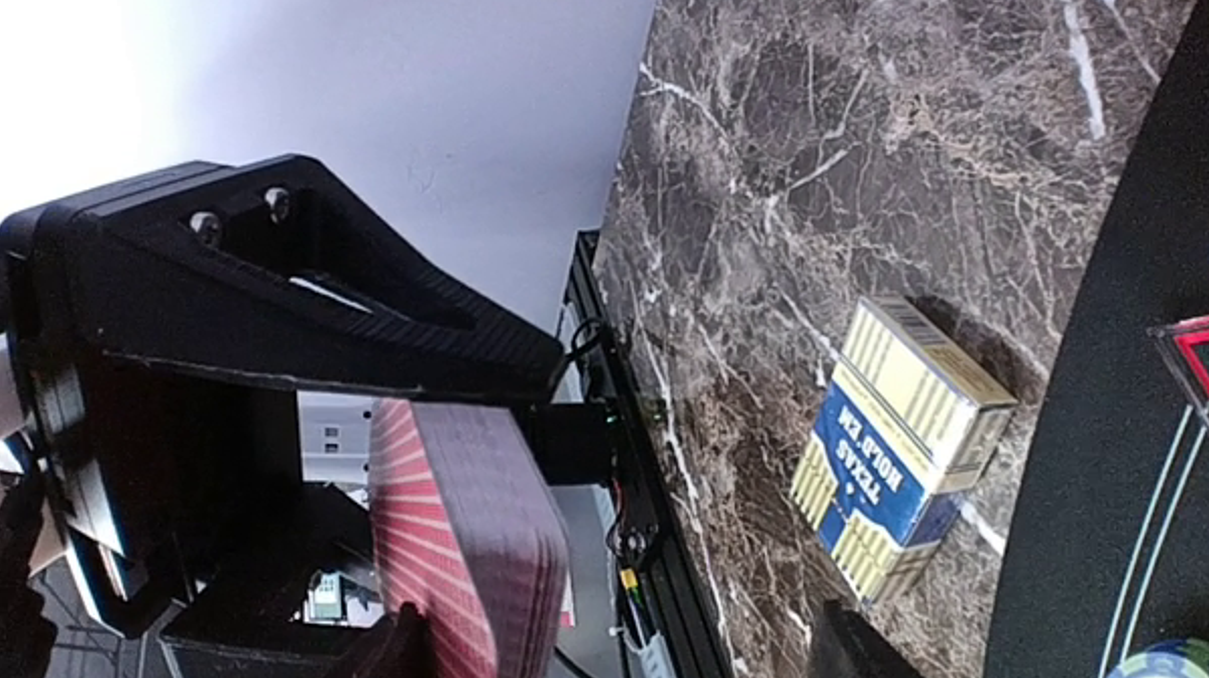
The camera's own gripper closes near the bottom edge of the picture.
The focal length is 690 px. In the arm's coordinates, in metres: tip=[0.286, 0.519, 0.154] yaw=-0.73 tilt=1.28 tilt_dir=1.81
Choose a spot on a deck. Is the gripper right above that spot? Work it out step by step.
Deck: pixel (467, 580)
Spot straight below the gripper: (621, 648)
Gap right in the picture ~ 0.010 m, after correcting for the viewing angle (in raw pixels, the point is left of the landing spot)
Gap up in the picture ~ 0.016 m
Picture right, in the arm's axes = (cos(yaw), sin(yaw)) = (cos(-0.73), sin(-0.73)) = (0.745, -0.667)
Picture up, in the arm's axes = (-sin(yaw), cos(yaw)) = (0.667, 0.745)
Move = gap right * picture right + gap up * picture up = 0.010 * (0.745, -0.667) + 0.016 * (0.667, 0.745) = (0.018, 0.005) m
New position = tip + move = (0.286, 0.519) + (0.018, 0.005) = (0.304, 0.524) m
Distance to move = sqrt(0.018**2 + 0.005**2) = 0.019 m
Lined up (within 0.02 m)? 0.019 < 0.02, so yes
